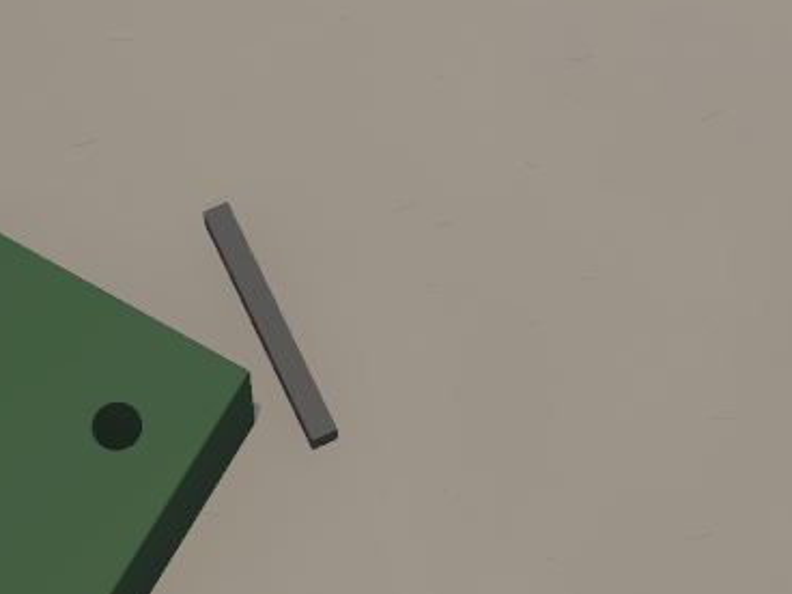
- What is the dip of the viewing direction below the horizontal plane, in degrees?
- 70°
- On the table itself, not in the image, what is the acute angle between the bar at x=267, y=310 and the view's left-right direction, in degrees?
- 65°
